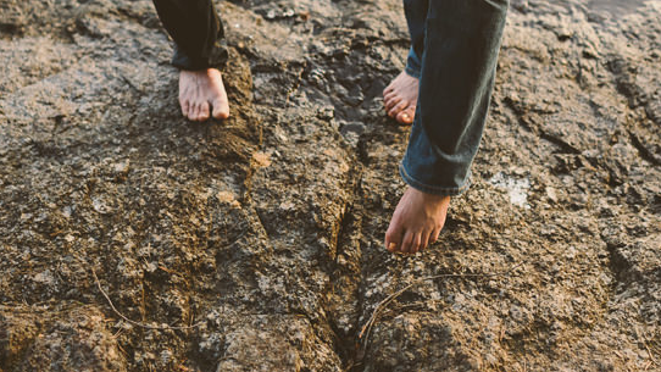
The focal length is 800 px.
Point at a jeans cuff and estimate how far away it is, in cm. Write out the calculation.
Pixel: (432, 188)
Endpoints: (399, 173), (466, 190)
Size in pixels = √((466 - 399)² + (190 - 173)²) = 69 px
Physical size ≈ 17.0 cm
Distance = focal length × physical size / size in pixels = 800 × 17.0 / 69 = 197.1 cm
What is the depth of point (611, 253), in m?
2.113
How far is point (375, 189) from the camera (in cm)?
223.0
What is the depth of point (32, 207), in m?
2.027
